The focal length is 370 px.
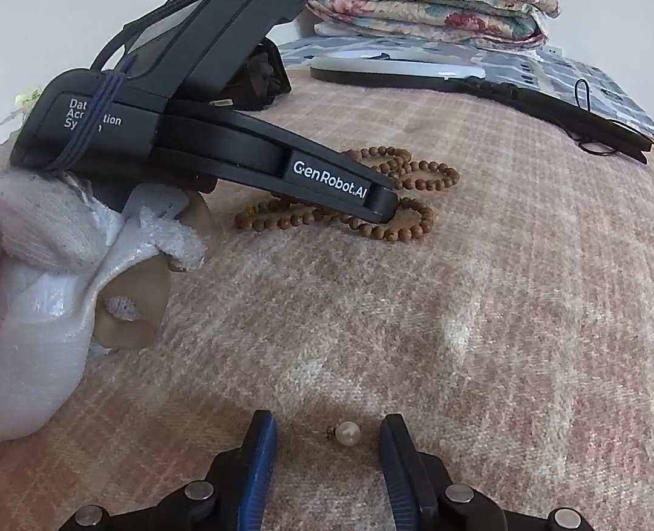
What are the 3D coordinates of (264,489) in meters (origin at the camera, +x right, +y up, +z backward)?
(-0.017, -0.059, -0.086)

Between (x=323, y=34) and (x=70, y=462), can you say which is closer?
(x=70, y=462)

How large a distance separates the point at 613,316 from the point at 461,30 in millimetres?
1061

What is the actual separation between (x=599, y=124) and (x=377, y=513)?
0.414 meters

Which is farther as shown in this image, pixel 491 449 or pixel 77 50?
pixel 77 50

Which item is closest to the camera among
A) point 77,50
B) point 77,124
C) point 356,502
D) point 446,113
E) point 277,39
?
point 77,124

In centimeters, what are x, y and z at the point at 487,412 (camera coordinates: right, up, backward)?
(5.6, -4.9, -11.3)

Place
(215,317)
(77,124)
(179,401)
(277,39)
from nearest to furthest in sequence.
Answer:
1. (77,124)
2. (179,401)
3. (215,317)
4. (277,39)

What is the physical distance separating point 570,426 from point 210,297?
159mm

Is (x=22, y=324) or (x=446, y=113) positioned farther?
(x=446, y=113)

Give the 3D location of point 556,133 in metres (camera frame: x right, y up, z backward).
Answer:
(0.231, 0.145, -0.313)

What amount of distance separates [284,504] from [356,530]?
0.078 feet

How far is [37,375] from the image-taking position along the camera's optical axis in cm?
10.0

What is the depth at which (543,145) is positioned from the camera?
0.284 m

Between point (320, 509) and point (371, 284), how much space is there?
95mm

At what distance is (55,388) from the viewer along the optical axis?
10.8cm

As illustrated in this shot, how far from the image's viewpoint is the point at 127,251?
4.37 inches

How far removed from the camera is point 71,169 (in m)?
0.080

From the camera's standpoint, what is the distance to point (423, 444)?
107 millimetres

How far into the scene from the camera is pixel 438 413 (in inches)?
4.52

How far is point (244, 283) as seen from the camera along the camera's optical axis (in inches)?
6.65

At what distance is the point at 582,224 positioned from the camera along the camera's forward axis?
19.0cm
